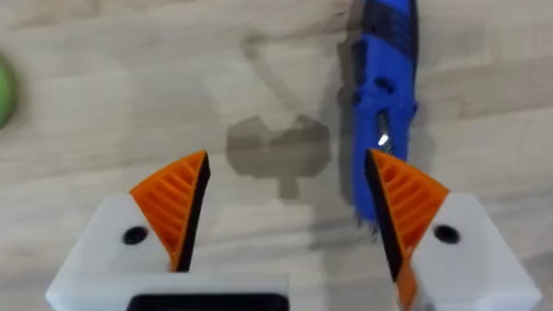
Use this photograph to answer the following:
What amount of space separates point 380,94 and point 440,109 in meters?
0.08

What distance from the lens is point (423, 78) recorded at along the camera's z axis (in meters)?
0.29

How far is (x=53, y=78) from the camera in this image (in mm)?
306

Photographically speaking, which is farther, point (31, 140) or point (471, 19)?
point (31, 140)

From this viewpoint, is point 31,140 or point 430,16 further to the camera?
point 31,140

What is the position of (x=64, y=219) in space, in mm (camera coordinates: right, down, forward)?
(-211, 64, 325)

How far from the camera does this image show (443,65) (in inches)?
11.37

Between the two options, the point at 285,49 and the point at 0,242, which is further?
the point at 0,242

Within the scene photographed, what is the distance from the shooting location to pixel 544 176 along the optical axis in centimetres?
30.0

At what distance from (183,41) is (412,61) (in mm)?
200

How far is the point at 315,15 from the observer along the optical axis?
0.29 metres

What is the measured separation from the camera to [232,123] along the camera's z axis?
30.5 centimetres

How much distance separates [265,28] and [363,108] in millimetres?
115

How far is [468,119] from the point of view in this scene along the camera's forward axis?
0.29 metres

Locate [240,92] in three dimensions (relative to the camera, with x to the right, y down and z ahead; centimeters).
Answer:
(-3.3, -5.9, 30.0)

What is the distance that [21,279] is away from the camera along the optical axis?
1.104 feet

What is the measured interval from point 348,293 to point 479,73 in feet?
0.80

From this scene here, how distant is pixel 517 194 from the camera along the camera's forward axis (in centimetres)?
30.4

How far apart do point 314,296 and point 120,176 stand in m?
0.23

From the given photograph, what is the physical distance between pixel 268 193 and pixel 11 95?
259mm

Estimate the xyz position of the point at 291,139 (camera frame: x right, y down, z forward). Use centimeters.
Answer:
(1.4, -1.5, 30.4)
